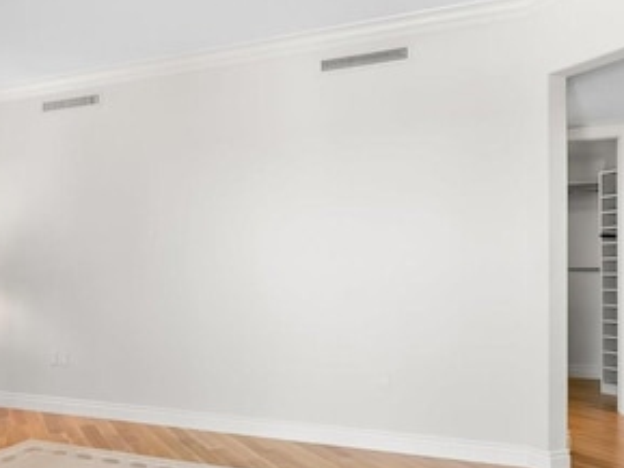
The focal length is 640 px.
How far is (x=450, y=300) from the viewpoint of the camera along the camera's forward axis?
440 cm

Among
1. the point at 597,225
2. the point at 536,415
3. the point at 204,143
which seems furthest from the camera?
the point at 597,225

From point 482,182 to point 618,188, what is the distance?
2.91 m

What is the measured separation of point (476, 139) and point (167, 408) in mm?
3040

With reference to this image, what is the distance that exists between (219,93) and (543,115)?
2.28 metres

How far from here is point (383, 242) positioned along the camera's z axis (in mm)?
4552

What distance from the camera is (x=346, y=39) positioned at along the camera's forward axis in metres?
4.68

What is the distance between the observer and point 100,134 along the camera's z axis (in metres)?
5.31

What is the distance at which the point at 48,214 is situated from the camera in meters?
5.41

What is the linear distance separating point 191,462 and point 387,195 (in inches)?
87.7

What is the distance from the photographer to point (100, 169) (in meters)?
5.29

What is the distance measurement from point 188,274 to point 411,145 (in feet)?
6.34

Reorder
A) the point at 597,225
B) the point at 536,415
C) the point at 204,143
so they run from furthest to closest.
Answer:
1. the point at 597,225
2. the point at 204,143
3. the point at 536,415

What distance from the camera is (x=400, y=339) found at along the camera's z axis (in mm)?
4480

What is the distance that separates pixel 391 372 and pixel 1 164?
389 centimetres

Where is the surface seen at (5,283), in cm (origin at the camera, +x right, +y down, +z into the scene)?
(-280, 45, 549)

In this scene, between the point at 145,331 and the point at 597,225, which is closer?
the point at 145,331

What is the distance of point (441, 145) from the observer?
177 inches

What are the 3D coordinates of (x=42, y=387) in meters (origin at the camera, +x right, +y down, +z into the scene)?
(-2.41, 1.37, 5.35)

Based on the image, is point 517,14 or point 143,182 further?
point 143,182

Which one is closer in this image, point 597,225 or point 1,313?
point 1,313

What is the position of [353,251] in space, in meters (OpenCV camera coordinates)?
(0.26, 0.13, 4.61)

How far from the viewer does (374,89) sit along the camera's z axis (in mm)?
4643
